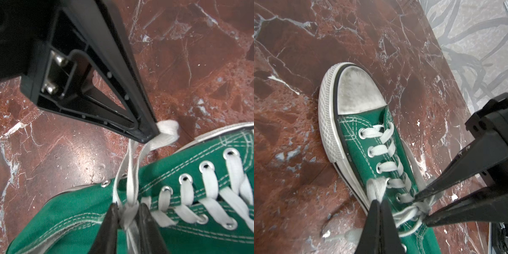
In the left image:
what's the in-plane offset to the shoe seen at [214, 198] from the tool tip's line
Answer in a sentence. Move 60 millimetres to the right and 5 millimetres up to align with the shoe seen at [214, 198].
